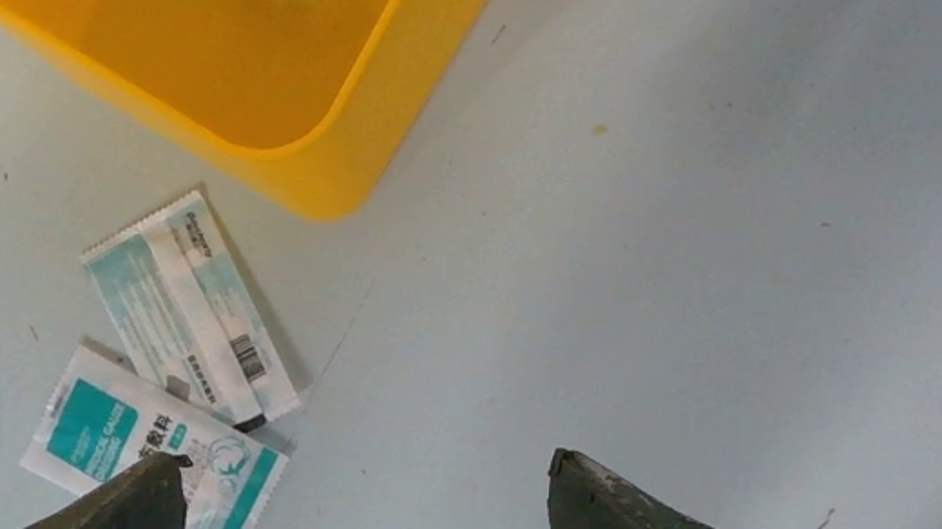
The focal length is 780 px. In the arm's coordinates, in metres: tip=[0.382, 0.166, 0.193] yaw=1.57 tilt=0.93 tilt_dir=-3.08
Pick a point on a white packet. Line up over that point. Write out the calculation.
White packet: at (118, 419)
Where the gripper would land: (400, 435)
Offset right in the picture ≈ -0.121 m
Offset up in the picture ≈ 0.007 m
Picture right, in the arm's axes = (cos(yaw), sin(yaw)) = (cos(1.57), sin(1.57)) = (0.001, 1.000)
Picture up, in the arm's axes = (-sin(yaw), cos(yaw)) = (-1.000, 0.001)
Move = offset right × picture right + offset up × picture up = -0.121 × (0.001, 1.000) + 0.007 × (-1.000, 0.001) = (-0.007, -0.121) m
Goal = tip + move = (0.382, 0.166) + (-0.007, -0.121) = (0.375, 0.045) m
Length of the move = √((-0.007)² + (-0.121)²) = 0.121 m
Already lined up (within 0.02 m)? 0.121 ≥ 0.02, so no
